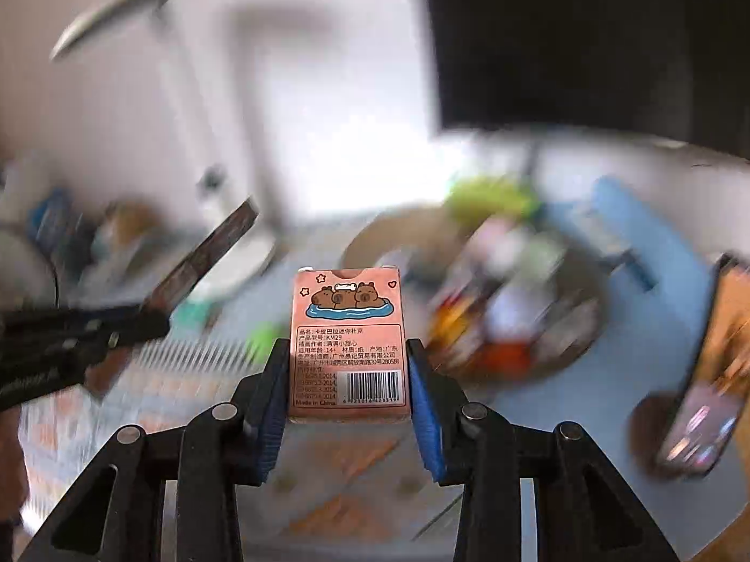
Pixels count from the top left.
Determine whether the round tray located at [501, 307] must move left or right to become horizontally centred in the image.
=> left
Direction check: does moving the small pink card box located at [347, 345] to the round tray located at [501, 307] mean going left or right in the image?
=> right
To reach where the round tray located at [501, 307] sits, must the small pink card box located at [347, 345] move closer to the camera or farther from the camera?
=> farther
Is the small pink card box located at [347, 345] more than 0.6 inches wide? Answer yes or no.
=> yes
